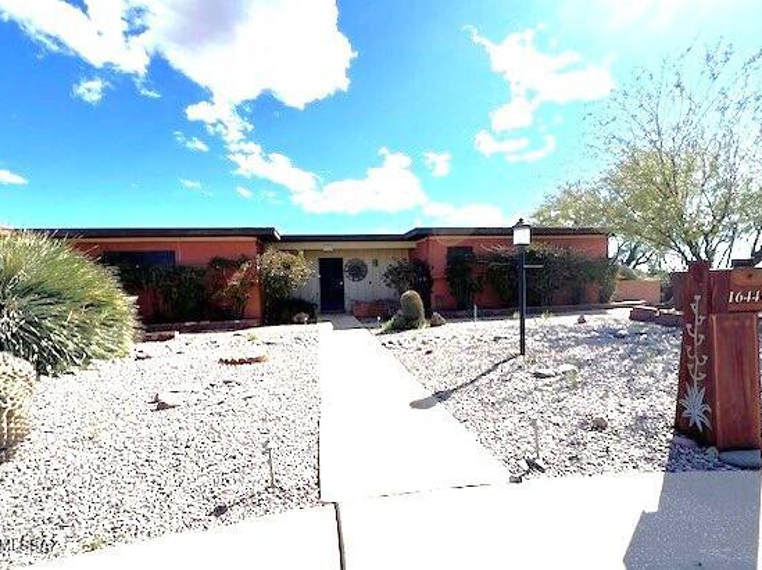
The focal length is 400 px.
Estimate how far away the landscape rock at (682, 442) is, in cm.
324.0
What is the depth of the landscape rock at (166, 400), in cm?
454.3
